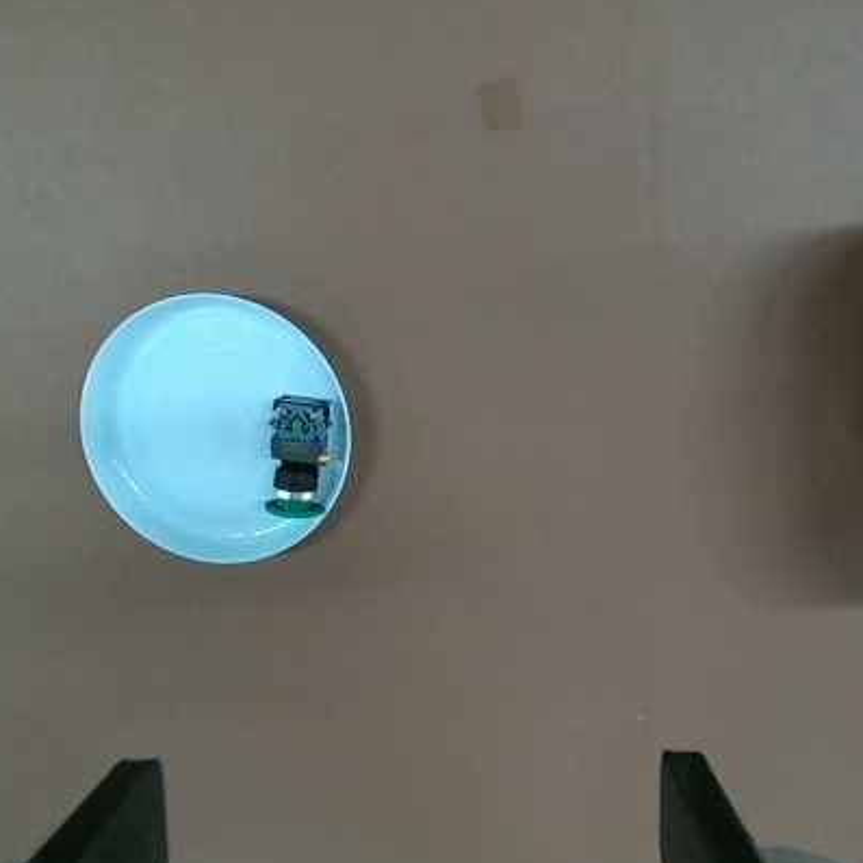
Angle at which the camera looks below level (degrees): 77
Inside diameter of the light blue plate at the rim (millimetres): 174
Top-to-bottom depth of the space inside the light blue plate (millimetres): 15
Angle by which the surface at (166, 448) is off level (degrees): 0
